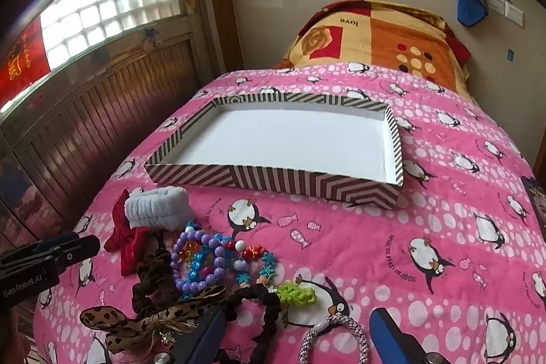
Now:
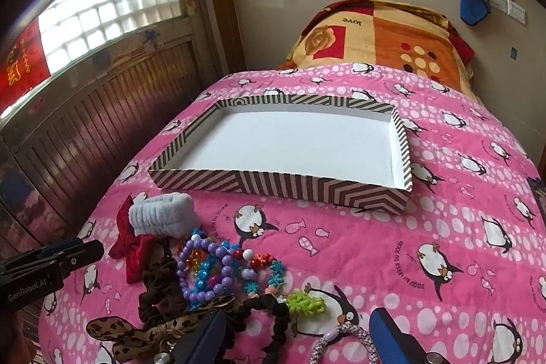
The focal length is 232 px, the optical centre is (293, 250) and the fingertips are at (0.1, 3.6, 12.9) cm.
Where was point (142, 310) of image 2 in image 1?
[135, 301]
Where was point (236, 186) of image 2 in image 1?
[230, 181]
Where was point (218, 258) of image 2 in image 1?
[211, 249]
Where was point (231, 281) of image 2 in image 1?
[223, 271]
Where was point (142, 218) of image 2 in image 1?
[137, 211]
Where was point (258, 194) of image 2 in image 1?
[251, 188]
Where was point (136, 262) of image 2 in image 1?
[131, 254]
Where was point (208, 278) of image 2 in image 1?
[201, 269]
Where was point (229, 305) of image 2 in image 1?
[220, 295]
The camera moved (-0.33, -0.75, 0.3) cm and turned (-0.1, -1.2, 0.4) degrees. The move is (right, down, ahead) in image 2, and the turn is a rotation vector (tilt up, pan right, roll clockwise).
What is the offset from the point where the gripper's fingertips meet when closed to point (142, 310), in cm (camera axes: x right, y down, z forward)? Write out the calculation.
In image 1: (135, 301)
Lens distortion: too large to triangulate
Depth ≈ 17.7 cm
Right of the camera ≈ -14.0 cm
Down from the camera ≈ 5.6 cm
From the fingertips = (right, down, depth) - fingertips = (-14.0, 5.6, 17.7) - (0.1, 3.6, 12.9) = (-14.1, 2.0, 4.8) cm
Between the fingers? no
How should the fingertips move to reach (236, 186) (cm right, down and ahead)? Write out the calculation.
In image 1: (230, 181)
Lens distortion: small
Without the rotation = (230, 181) rotated by (0.1, 1.2, -0.4) degrees = (235, 181)
Parallax in y = 181 - 186 = -5 px, too small to triangulate
Depth ≈ 25.2 cm
Right of the camera ≈ -6.6 cm
Down from the camera ≈ -7.3 cm
From the fingertips = (right, down, depth) - fingertips = (-6.6, -7.3, 25.2) - (0.1, 3.6, 12.9) = (-6.7, -10.9, 12.3) cm
Between the fingers? no
